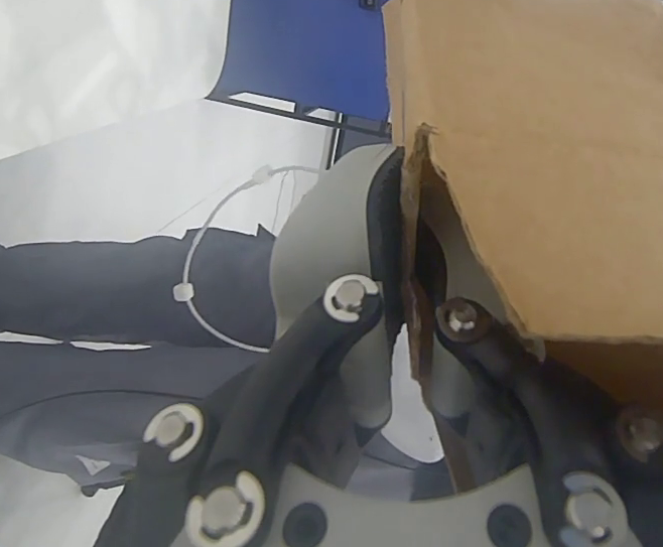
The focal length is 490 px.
1. checking depth order, the surface at column 149, row 289 or the surface at column 513, row 71 nearer the camera? Answer in a sentence.
It looks like the surface at column 513, row 71 is nearer.
2. Estimate the camera's range to the surface at column 61, row 160. Give it in m. Tell me briefly.
1.305 m, roughly.
3. distance from camera to the surface at column 181, row 129? Give it in m. Tell me briefly.
Roughly 1.887 m.
4. Looking at this photo, is the surface at column 1, row 283 farther from the camera than the surface at column 357, row 536? Write 1 for yes and 0 for no.
1
5. How far away does the surface at column 263, row 4 sit from the point where this was shot? Give it in m. Tell me briefly.
About 0.524 m from the camera.
6. Distance between the surface at column 149, row 289 and the surface at column 181, row 129 please
Give it in m. Tell me briefly.
Best guess: 1.174 m.
